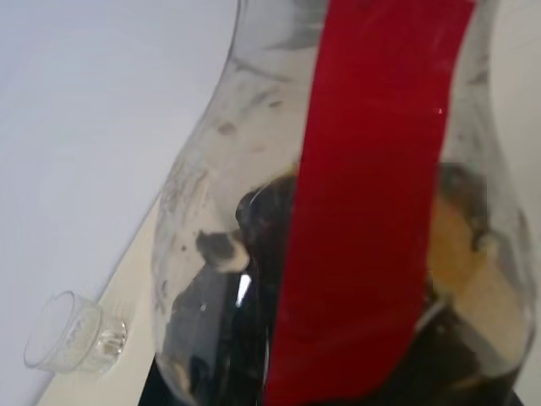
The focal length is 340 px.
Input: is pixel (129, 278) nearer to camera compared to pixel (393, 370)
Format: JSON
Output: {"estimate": false}
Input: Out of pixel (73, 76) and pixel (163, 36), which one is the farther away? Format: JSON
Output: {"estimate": "pixel (163, 36)"}
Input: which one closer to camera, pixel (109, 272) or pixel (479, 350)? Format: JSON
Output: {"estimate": "pixel (479, 350)"}
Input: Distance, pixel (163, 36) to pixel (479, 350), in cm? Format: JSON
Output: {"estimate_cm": 61}
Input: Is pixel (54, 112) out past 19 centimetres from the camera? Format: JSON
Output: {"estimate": true}
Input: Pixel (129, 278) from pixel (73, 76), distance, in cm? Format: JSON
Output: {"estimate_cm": 29}
